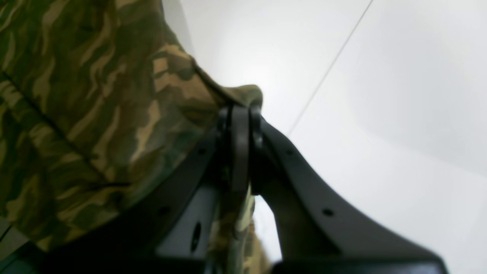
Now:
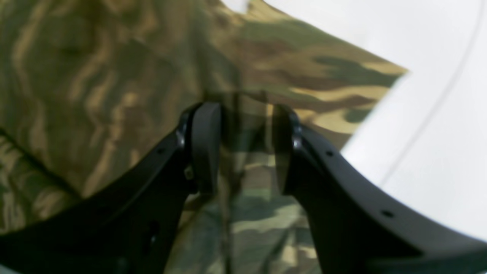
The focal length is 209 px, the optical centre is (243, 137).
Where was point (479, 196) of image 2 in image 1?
[329, 159]
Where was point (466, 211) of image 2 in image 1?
[323, 168]
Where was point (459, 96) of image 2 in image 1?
[317, 100]
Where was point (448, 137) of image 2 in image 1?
[312, 122]
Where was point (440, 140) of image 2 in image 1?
[308, 124]
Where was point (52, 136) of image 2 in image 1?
[54, 86]
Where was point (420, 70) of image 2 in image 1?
[298, 83]
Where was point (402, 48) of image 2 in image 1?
[290, 70]
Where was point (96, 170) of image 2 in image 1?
[85, 117]
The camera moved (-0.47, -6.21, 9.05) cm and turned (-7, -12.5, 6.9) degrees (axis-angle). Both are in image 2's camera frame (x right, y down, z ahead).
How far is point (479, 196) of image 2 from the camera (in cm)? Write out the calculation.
In image 1: (329, 159)
Lens distortion: too large to triangulate
Depth ~ 14.8 cm
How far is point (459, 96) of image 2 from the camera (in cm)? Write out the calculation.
In image 1: (317, 100)
Lens distortion: small
Without the rotation = (317, 100) rotated by (7, 12.5, -6.9) degrees = (370, 54)
Disparity in x = 370 - 459 = -89 px
Pixels from centre = 370 - 243 = 127 px
Depth = (focal length * move right - pixels from centre * move ahead) / disparity = (209 * (-0.47) - 127 * 9.05) / (-89) = (-98.23 - 1149.35) / (-89) = -1247.58 / (-89) = 14.0 cm
